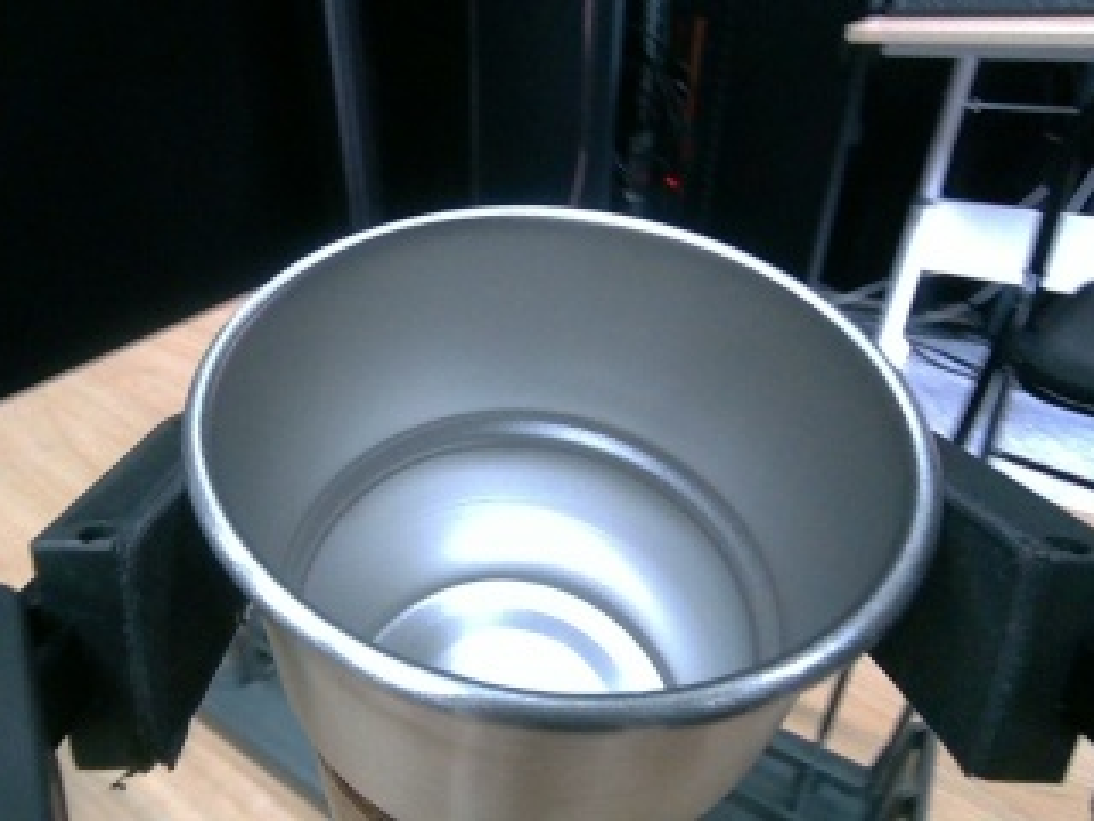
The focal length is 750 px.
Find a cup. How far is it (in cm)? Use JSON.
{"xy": [555, 514], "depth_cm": 12.8}
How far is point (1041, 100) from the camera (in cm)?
146.1
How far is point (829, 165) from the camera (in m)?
1.454
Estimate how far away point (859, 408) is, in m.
0.082
